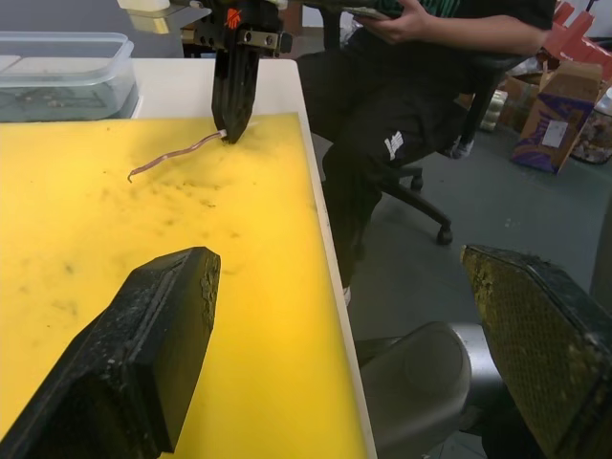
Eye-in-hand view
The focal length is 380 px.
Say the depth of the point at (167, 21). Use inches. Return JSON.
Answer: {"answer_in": 9.0}
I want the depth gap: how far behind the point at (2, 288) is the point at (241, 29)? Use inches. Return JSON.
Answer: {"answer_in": 2.6}
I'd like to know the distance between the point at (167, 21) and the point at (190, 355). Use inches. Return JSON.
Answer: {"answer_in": 8.9}
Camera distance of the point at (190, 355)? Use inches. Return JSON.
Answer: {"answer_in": 2.9}
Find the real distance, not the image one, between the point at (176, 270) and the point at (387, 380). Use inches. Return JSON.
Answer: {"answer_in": 12.9}
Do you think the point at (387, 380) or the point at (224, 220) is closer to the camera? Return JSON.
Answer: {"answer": "point at (224, 220)"}
